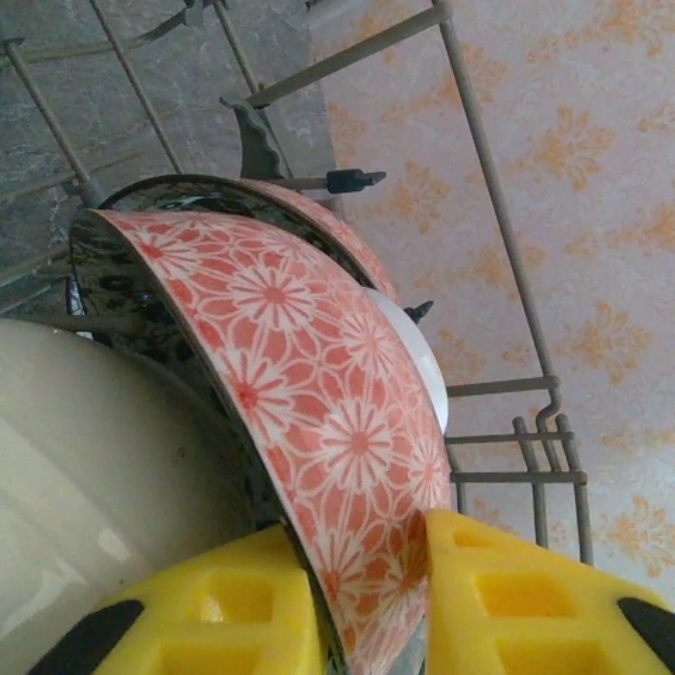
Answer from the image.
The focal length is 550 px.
Input: Moving the cream bowl at pixel (48, 464) toward the pink flowered bowl at pixel (315, 378): is that a move to the left or to the right in this view?
A. right
B. left
Output: A
Input: Gripper should avoid the cream bowl at pixel (48, 464). Up or down in the image?
A. down
B. up
Output: A
Input: Should the gripper be moved down or up in the picture so that it moves away from the pink flowered bowl at pixel (315, 378)?
A. up
B. down
Output: B
